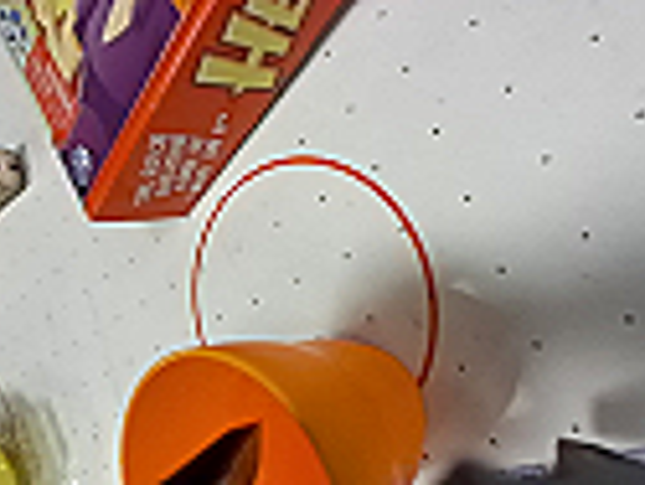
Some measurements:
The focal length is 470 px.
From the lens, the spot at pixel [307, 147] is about 188mm away.
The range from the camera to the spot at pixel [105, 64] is 176mm.
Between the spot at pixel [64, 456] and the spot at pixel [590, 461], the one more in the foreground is the spot at pixel [590, 461].
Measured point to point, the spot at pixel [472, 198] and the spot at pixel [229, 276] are 117mm apart.
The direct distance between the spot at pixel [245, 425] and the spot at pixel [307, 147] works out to 115mm.
